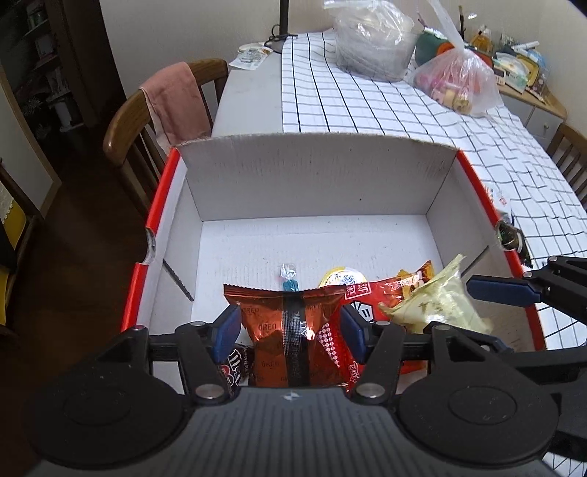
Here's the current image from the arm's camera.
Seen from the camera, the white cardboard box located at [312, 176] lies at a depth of 25.7cm.
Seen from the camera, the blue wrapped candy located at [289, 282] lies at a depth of 25.7cm.
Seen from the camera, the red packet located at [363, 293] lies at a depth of 20.2cm.
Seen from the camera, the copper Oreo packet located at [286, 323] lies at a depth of 16.6cm.
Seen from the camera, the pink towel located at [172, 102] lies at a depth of 53.9cm.
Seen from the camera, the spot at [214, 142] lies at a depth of 21.9cm.
